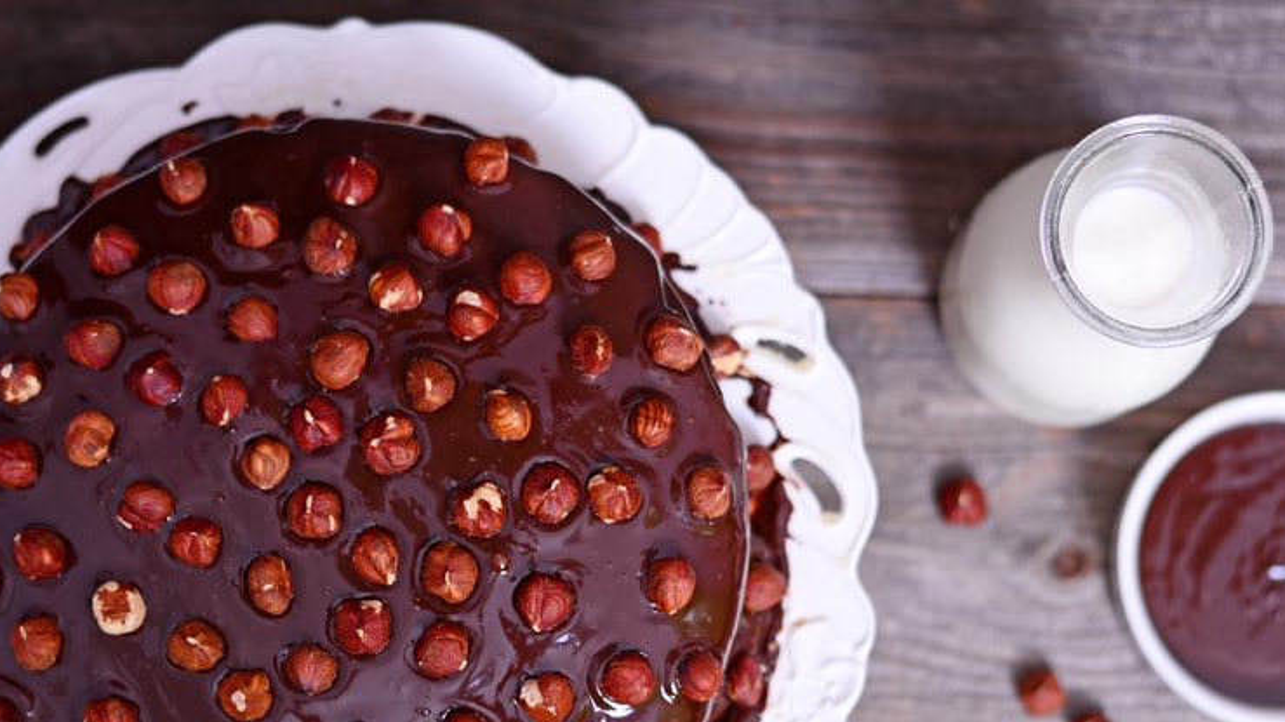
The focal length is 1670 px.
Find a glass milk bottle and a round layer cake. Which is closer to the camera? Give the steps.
Glass milk bottle: pixel (1106, 270), depth: about 42.6 cm
Round layer cake: pixel (346, 550), depth: about 38.2 cm
Comparison: 38.2 < 42.6
Closer to the camera: round layer cake
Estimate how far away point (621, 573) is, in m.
0.385
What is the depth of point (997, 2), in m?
0.487
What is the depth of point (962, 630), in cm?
48.1
